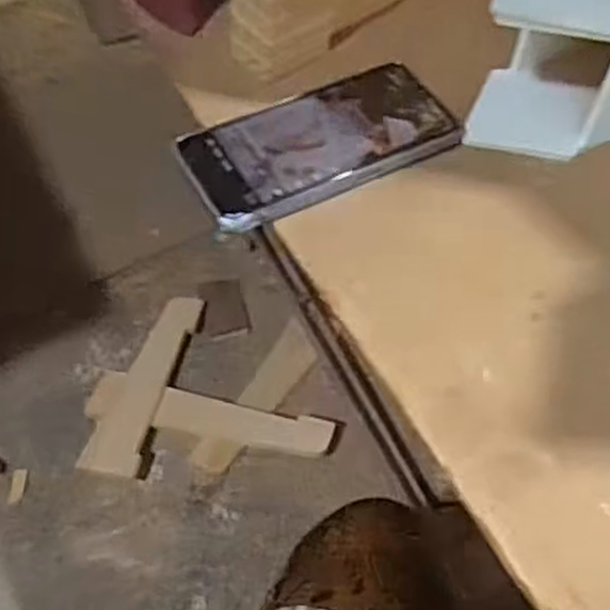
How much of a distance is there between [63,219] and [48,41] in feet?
1.75

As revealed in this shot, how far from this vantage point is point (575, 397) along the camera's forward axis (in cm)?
41.4

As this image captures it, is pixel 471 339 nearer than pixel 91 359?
Yes

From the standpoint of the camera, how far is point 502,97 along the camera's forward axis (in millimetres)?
525

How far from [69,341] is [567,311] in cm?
99.0

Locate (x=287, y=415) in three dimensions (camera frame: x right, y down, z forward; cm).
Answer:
(-2.5, 16.0, 117.4)

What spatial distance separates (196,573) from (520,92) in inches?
31.66

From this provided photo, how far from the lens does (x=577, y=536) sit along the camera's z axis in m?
0.37

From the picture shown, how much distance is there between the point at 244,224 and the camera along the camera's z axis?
0.45 meters

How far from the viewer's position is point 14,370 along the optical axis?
125.4 centimetres

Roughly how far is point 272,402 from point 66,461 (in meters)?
0.30

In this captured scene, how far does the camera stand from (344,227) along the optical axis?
17.98 inches

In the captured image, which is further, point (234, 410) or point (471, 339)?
point (234, 410)

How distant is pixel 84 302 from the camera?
4.322 feet

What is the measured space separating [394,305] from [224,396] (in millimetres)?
836

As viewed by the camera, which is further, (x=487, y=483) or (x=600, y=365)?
(x=600, y=365)

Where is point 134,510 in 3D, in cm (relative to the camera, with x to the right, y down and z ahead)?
(-23.7, 28.6, 113.2)

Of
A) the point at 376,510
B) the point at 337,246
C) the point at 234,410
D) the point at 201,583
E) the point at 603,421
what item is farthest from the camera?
the point at 234,410

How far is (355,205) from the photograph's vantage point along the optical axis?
0.46 meters

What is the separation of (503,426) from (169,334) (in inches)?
35.84

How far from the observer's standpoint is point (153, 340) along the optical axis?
1.26 metres

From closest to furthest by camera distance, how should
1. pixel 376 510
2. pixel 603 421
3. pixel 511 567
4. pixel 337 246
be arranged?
pixel 511 567
pixel 603 421
pixel 337 246
pixel 376 510

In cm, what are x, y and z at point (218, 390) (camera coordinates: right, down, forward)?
(-13.3, 13.2, 124.7)
